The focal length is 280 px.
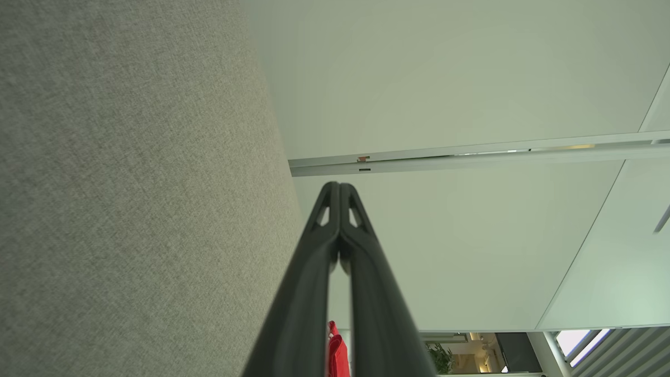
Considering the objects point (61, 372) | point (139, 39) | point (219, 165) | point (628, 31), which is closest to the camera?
point (61, 372)

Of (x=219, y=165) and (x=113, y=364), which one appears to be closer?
(x=113, y=364)

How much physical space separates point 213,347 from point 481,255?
965mm

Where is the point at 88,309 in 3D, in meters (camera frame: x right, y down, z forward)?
(-0.116, 0.057, 0.123)

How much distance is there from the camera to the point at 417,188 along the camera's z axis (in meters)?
0.82

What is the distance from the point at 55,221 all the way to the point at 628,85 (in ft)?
2.96

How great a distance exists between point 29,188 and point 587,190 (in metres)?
1.06

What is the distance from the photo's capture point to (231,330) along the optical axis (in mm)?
238

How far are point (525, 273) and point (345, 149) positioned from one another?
0.81m

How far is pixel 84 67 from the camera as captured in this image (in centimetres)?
12.2

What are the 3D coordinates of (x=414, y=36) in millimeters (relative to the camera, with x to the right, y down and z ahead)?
(167, -318, 573)

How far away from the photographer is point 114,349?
13.6 cm

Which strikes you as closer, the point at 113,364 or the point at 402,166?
the point at 113,364

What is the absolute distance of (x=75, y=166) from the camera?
0.12m

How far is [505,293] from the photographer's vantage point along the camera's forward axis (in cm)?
107.4

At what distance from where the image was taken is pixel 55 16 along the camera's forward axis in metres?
0.11

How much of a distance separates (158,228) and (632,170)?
3.524 ft

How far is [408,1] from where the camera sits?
1.744 feet

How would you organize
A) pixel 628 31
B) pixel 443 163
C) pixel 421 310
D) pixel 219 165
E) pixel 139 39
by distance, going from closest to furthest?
pixel 139 39, pixel 219 165, pixel 628 31, pixel 443 163, pixel 421 310

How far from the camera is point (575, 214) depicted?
82.6 centimetres

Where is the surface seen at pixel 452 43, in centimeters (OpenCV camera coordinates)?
(25.3, -31.0, 58.8)

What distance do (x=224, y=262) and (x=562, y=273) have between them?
1204 mm

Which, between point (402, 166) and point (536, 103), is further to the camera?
point (402, 166)
